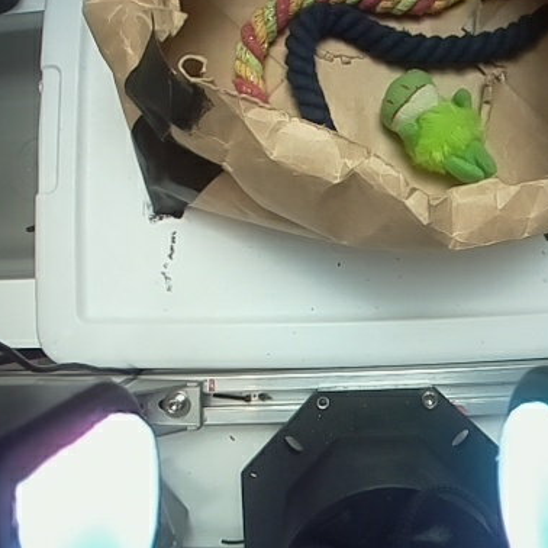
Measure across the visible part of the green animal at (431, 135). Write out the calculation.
True size ≈ 4.5 cm
Edges: (408, 153), (471, 107)
Apparent size = √((471 − 408)² + (153 − 107)²) = 78 px
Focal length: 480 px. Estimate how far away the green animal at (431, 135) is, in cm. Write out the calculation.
Depth = focal length × true size ÷ apparent size = 480 × 4.5 ÷ 78 = 27.7 cm
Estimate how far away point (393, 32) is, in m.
0.290
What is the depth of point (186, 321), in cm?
30.0
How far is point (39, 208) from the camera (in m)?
0.309
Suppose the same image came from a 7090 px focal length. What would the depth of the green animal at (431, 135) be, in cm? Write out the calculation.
Depth = focal length × true size ÷ apparent size = 7090 × 4.5 ÷ 78 = 409.0 cm
